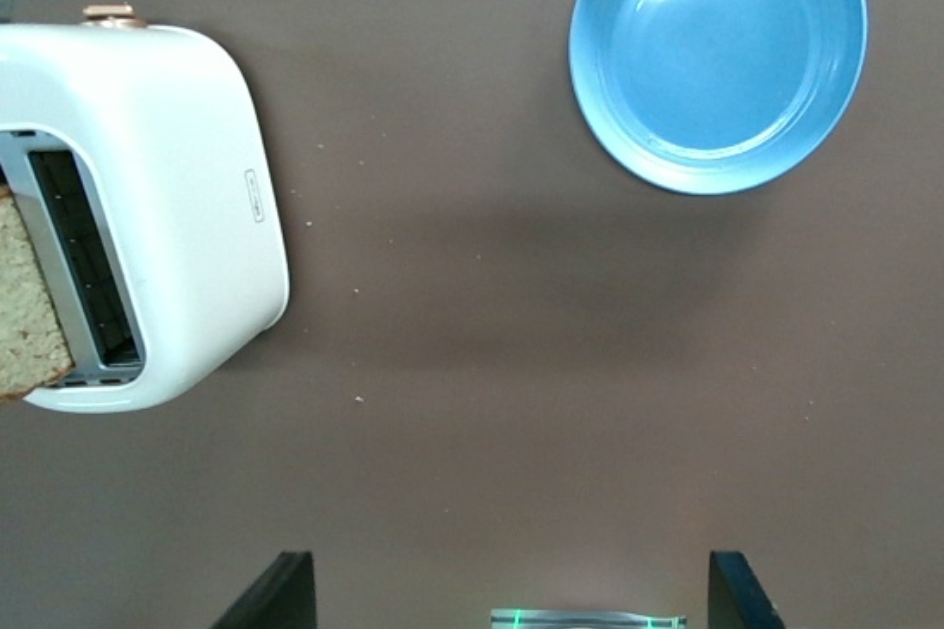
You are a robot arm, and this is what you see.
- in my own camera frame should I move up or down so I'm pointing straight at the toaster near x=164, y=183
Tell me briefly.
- Move the hand up.
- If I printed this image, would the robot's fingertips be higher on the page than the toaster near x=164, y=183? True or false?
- False.
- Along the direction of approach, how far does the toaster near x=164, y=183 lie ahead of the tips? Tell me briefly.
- Close to 22.6 centimetres.
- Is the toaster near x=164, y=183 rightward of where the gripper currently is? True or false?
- false
